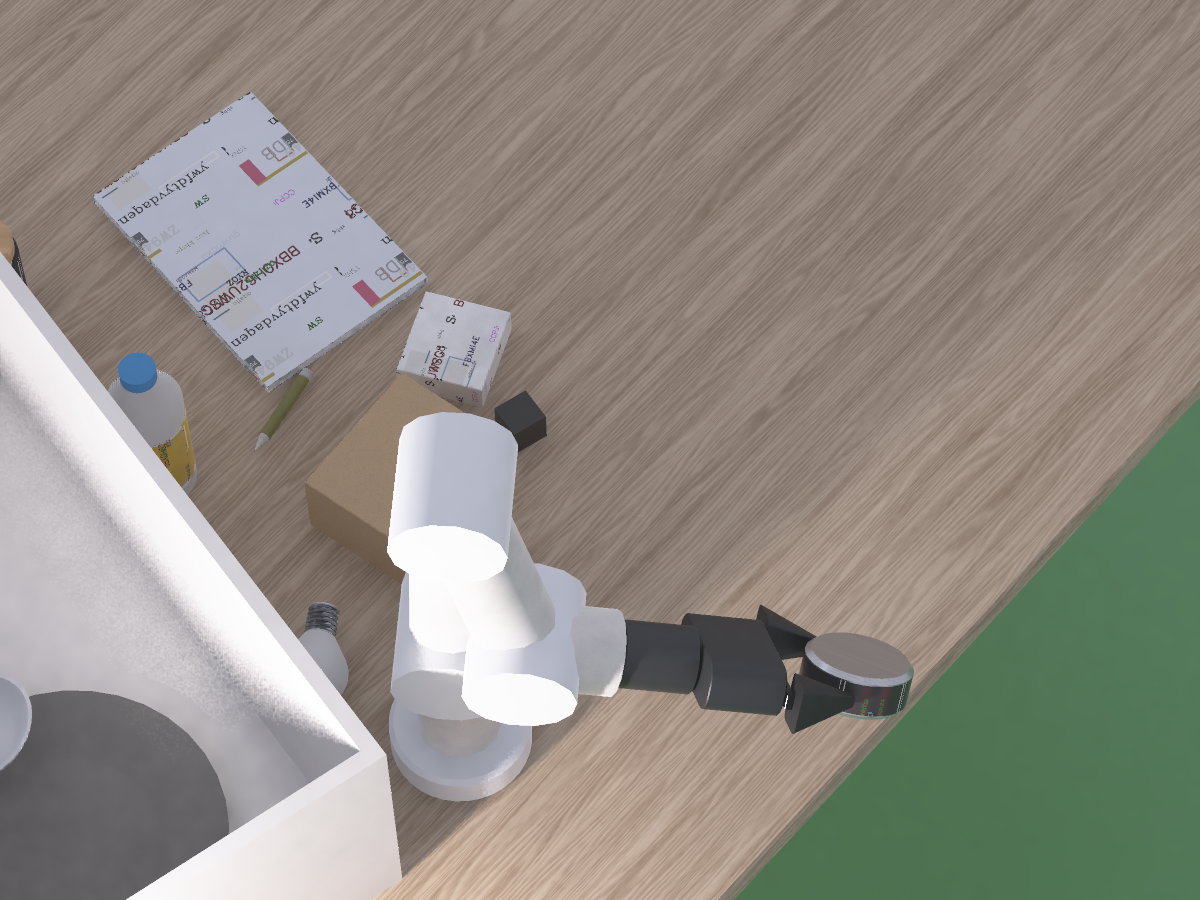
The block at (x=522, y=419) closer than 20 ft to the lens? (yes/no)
Yes
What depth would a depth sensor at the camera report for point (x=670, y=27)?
12.4 ft
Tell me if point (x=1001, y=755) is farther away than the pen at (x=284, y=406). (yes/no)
Yes
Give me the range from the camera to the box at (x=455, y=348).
11.7 ft
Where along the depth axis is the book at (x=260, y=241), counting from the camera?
12.0 ft
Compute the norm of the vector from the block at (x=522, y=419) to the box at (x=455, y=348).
0.3 ft
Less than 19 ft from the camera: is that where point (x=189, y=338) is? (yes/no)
Yes
